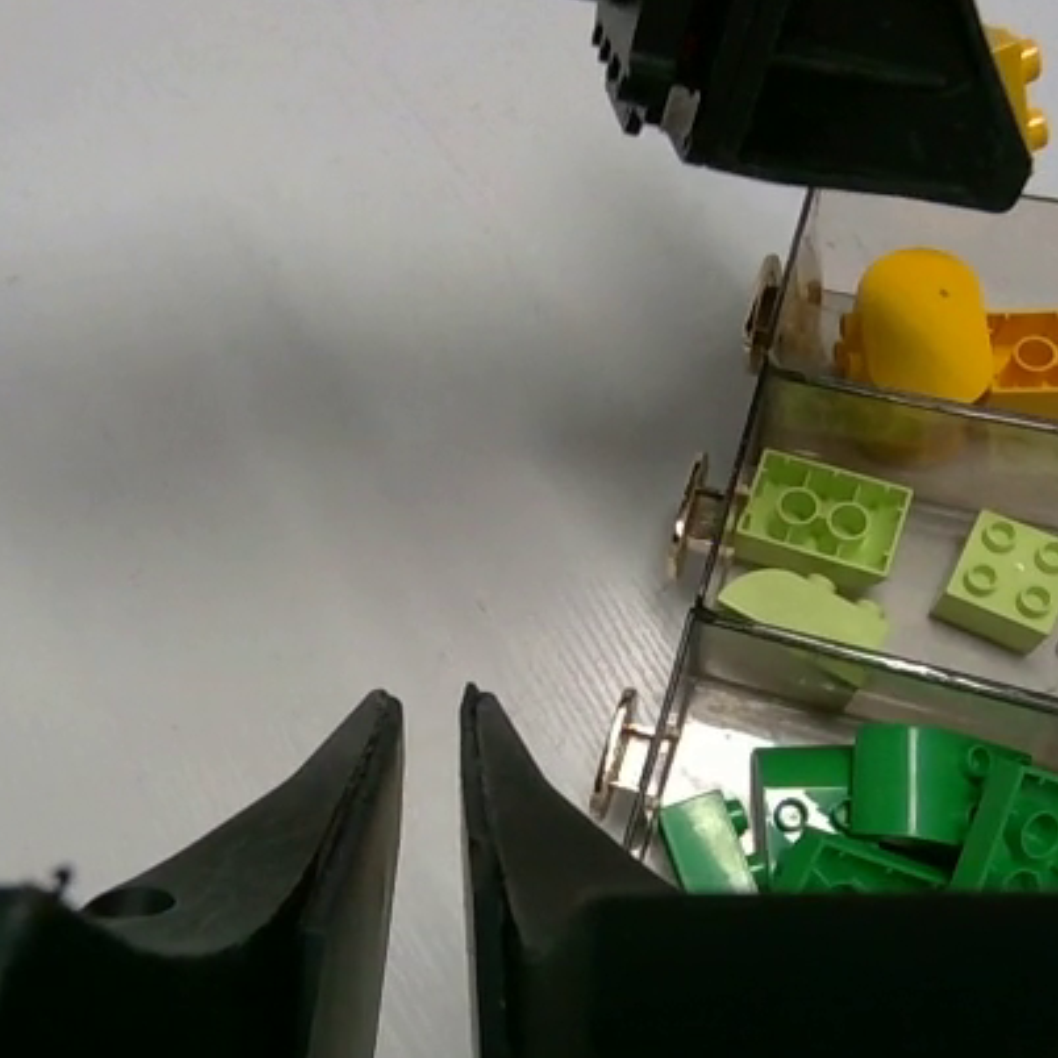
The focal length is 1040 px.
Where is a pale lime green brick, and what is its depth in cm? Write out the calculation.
Position in the image: (1014, 572)
Edge pixels: (984, 639), (1031, 527)
Span in the image = √((1031 − 984)² + (639 − 527)²) = 121 px
Physical span ≈ 3.7 cm
Distance from the camera = focal length × physical span ÷ span in the image = 1040 × 3.7 ÷ 121 = 31.8 cm
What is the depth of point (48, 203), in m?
0.46
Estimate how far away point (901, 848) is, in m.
0.29
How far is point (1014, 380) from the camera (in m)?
0.34
